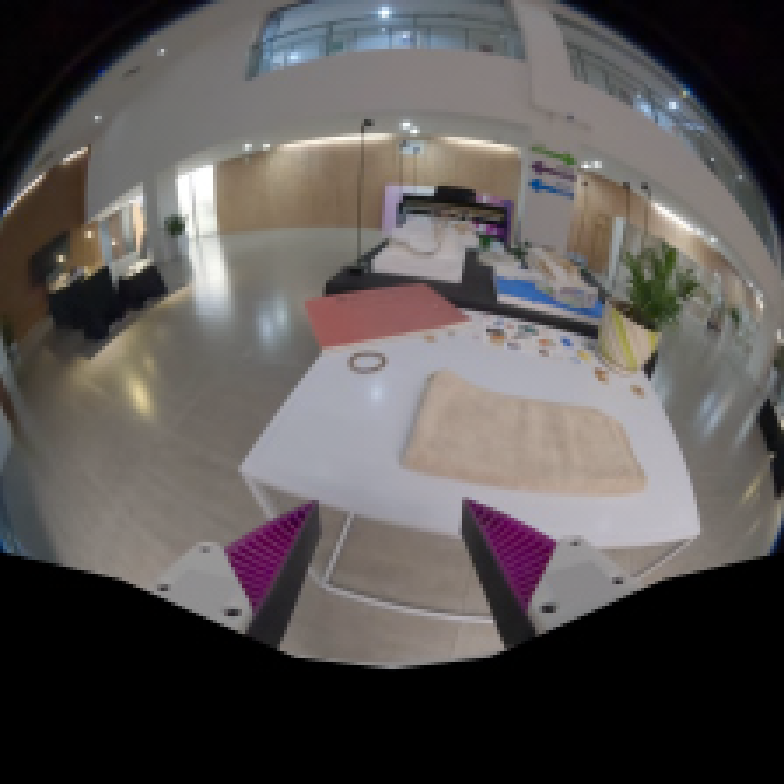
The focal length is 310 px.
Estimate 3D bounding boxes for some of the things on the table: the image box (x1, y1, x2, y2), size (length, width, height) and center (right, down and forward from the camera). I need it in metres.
1. beige folded towel: [402, 371, 648, 497]; [0.391, 0.178, 0.031]; [0.227, 0.076, 0.430] m

